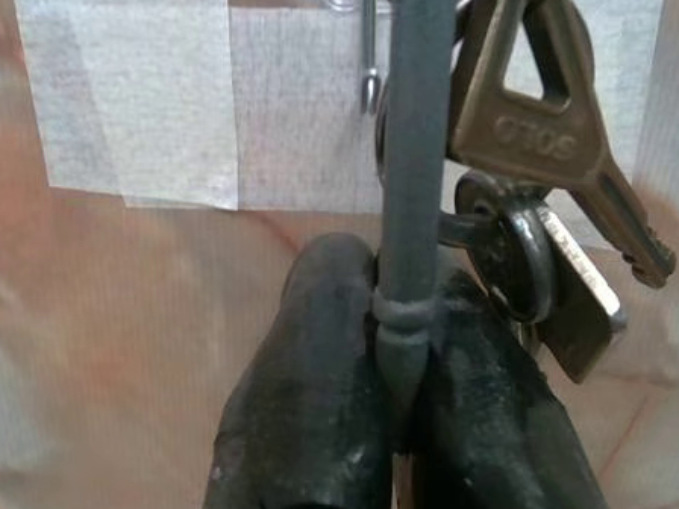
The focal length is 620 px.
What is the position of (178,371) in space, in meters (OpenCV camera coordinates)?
(-0.051, 0.036, 0.191)

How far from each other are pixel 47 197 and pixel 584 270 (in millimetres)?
153

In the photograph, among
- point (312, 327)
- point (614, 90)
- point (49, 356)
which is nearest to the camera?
point (312, 327)

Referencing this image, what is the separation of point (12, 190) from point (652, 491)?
214mm

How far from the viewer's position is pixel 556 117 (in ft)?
0.241

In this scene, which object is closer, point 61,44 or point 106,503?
point 61,44

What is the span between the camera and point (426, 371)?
2.62 inches

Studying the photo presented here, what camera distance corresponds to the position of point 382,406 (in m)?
0.062

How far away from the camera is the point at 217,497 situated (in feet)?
0.190

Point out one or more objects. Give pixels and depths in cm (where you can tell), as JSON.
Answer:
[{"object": "clear hook", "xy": [367, 11]}, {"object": "grey strap", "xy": [413, 102], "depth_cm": 5.8}]

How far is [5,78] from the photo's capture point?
0.524 ft

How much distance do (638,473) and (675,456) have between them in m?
0.012

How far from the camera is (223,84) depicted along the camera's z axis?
0.154 metres

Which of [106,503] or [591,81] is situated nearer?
[591,81]

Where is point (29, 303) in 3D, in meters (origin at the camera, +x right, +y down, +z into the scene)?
(-0.098, 0.015, 0.190)

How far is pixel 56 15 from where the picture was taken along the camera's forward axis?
5.95 inches

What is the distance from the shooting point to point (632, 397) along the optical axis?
177 millimetres
